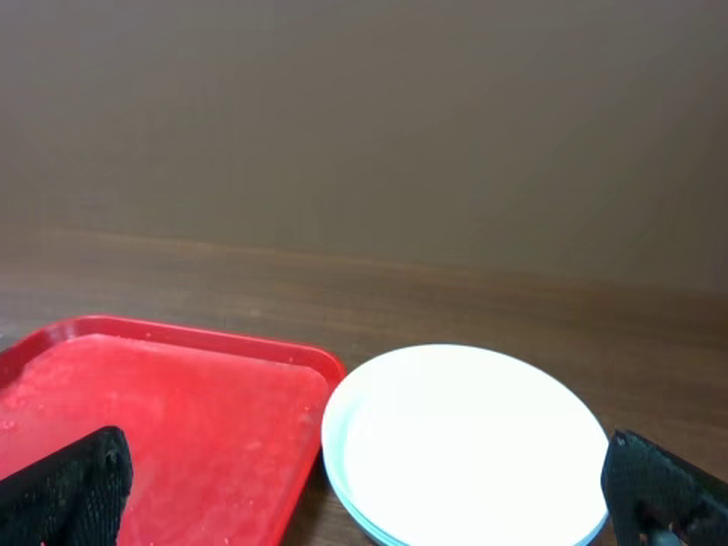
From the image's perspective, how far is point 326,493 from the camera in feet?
1.012

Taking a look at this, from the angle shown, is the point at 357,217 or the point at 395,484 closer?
the point at 395,484

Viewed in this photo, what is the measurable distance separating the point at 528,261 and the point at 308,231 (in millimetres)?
283

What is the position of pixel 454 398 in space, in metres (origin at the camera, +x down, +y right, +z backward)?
(0.095, 0.068, -0.372)

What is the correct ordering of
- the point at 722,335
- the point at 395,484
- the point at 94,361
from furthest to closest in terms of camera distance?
1. the point at 722,335
2. the point at 94,361
3. the point at 395,484

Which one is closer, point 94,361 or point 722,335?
point 94,361

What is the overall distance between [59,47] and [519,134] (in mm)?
581

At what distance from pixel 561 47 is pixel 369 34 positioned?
0.202 m

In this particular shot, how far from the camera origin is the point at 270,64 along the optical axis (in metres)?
0.572

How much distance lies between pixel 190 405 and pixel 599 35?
51.3 cm

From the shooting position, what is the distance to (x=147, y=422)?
1.192 ft

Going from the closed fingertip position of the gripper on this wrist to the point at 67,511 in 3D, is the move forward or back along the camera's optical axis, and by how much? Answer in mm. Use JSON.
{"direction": "back", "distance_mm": 18}

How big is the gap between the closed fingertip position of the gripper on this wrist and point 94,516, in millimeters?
48

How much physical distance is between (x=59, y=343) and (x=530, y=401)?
416 millimetres

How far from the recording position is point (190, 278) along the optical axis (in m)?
0.587

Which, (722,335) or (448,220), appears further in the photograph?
(448,220)

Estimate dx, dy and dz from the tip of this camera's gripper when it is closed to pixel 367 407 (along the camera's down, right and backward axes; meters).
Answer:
(0.062, 0.002, -0.258)

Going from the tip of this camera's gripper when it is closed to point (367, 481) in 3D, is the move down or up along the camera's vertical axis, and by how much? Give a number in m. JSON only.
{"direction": "down", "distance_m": 0.099}

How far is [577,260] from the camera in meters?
0.587

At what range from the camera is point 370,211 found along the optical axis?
622 mm

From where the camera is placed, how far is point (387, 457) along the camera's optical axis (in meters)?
0.334

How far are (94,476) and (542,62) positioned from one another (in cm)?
54.6

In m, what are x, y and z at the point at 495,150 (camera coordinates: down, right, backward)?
(-0.139, 0.149, -0.556)

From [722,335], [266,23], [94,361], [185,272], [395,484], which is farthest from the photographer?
[185,272]

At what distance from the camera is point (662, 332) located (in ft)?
1.585

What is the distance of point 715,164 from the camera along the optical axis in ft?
1.673

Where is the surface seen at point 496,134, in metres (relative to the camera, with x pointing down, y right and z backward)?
(-0.155, 0.149, -0.548)
